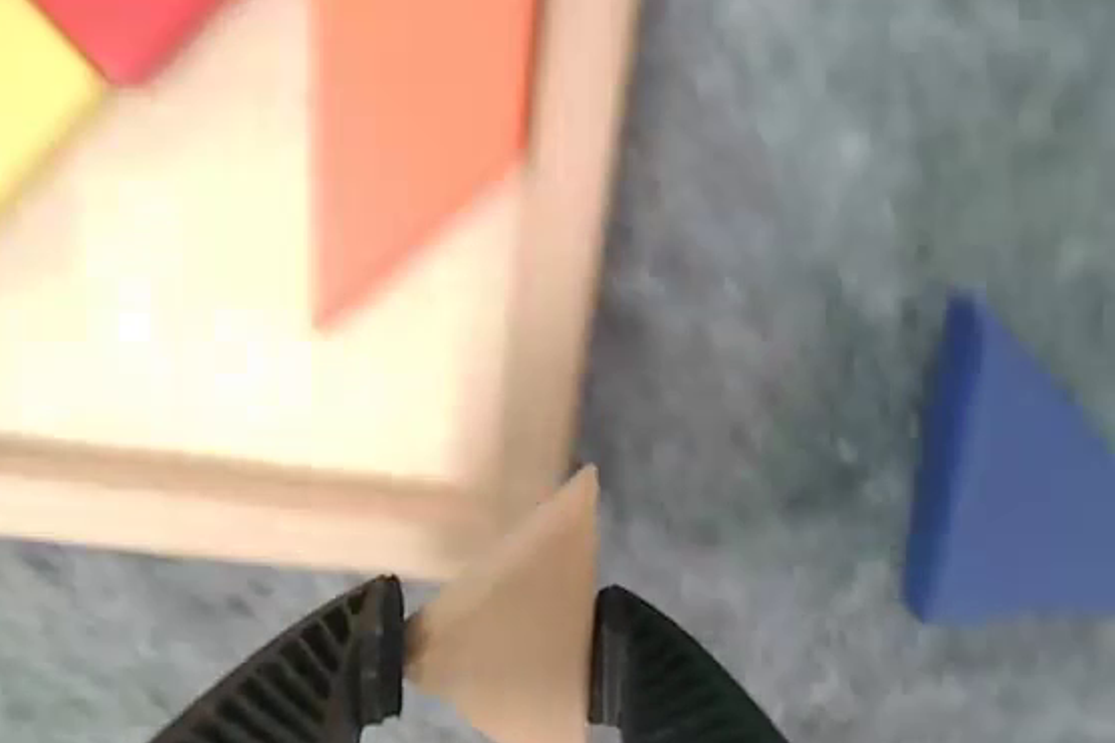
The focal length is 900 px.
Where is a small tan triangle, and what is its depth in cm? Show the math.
Position in the image: (513, 641)
Opposite edges: (410, 624), (591, 633)
Apparent size = √((591 - 410)² + (633 - 624)²) = 181 px
Real size ≈ 2.5 cm
Depth = focal length · real size / apparent size = 900 · 2.5 / 181 = 12.4 cm
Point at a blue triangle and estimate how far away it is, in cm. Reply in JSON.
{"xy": [1005, 490], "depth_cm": 12.9}
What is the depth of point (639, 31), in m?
0.111
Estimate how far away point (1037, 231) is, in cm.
12.0
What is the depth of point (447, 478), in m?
0.136
